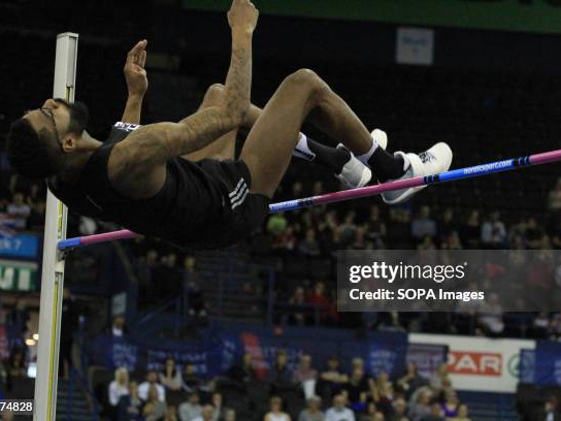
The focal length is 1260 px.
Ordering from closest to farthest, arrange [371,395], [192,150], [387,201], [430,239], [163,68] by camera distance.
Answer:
[192,150]
[387,201]
[371,395]
[430,239]
[163,68]

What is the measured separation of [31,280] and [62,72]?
7.66 metres

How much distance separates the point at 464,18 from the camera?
21250 mm

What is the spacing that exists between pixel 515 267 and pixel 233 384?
4.03 m

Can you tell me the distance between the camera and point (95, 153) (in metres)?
4.61

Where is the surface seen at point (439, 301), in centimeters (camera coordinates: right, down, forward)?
(81, 47, 641)

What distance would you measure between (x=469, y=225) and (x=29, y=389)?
7.62 metres

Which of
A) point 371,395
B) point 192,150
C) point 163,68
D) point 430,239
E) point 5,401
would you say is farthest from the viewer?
point 163,68

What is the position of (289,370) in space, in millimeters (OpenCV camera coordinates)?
(98, 1789, 14016)

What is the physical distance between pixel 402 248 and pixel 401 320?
1.68 metres

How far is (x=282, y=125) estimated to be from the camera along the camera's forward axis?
5016 mm

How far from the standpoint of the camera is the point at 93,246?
15.6 metres

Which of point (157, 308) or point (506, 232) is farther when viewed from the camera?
point (506, 232)

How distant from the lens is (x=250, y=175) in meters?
5.04

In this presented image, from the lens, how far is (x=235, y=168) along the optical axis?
500 cm

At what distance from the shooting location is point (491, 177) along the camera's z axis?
19891 millimetres

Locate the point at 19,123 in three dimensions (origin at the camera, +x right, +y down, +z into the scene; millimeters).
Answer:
(-938, -313, 4508)

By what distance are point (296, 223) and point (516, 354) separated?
3832 millimetres

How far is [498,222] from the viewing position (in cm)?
1798

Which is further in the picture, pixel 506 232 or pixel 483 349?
pixel 506 232

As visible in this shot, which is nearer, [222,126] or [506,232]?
[222,126]

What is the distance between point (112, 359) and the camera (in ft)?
44.4

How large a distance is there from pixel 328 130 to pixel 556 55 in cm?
1682
